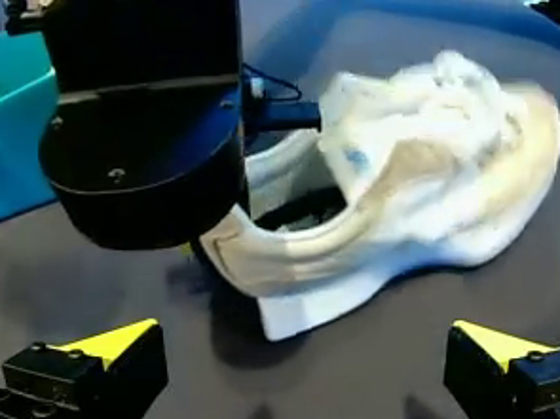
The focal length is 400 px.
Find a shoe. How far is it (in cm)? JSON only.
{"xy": [439, 156], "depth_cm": 22.6}
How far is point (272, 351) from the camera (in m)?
0.250
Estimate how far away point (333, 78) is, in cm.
47.6
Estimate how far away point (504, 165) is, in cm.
25.0
